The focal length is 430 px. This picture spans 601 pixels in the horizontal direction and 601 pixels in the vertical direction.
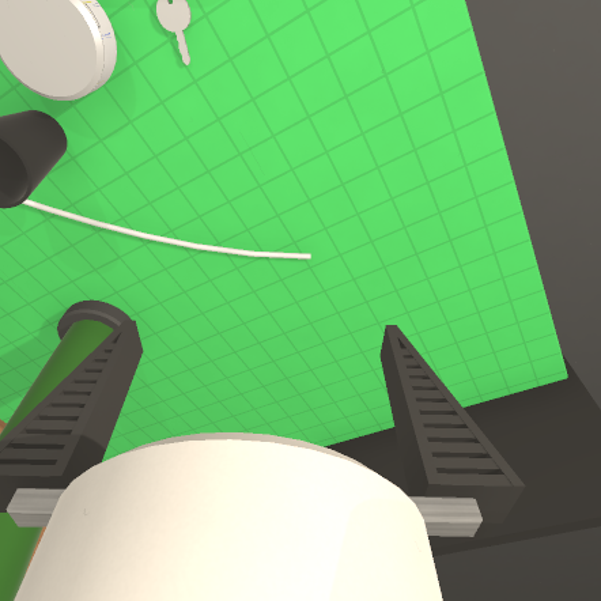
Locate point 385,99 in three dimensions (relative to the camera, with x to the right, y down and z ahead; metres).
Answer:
(0.073, -0.173, 0.359)

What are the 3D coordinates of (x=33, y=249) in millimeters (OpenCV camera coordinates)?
(-294, -56, 457)

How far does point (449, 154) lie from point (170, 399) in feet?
1.560

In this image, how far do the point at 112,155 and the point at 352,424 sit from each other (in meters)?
0.475

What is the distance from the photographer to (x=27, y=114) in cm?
34.7

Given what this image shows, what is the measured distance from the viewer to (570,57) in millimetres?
989

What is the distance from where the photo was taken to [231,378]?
1.909ft

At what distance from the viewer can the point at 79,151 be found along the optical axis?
389 millimetres

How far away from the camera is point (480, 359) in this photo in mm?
552

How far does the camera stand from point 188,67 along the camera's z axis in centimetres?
34.3

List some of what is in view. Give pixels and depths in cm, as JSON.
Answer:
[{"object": "key", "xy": [176, 19], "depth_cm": 31.8}, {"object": "can", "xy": [52, 36], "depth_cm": 29.9}]

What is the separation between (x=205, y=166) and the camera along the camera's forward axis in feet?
1.303

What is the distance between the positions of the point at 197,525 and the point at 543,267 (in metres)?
1.508

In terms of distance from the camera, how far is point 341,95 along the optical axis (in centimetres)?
35.7

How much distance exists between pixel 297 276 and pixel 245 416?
0.260 metres
